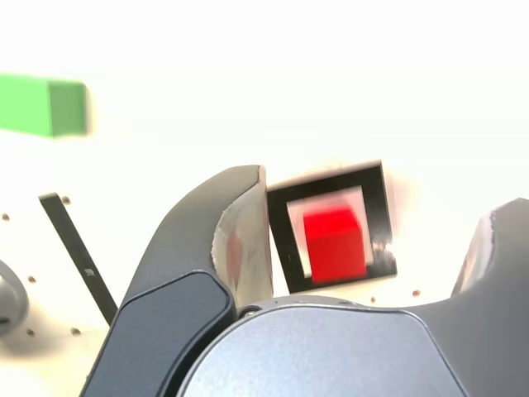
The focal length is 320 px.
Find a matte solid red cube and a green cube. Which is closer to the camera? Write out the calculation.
Matte solid red cube: pixel (333, 231), depth ≈ 24.1 cm
Green cube: pixel (41, 107), depth ≈ 21.1 cm
Comparison: 21.1 < 24.1
Closer to the camera: green cube
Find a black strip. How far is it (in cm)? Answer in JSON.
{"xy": [58, 214], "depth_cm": 28.5}
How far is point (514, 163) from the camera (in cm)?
24.4
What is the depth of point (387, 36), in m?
0.22
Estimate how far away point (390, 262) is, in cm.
28.0
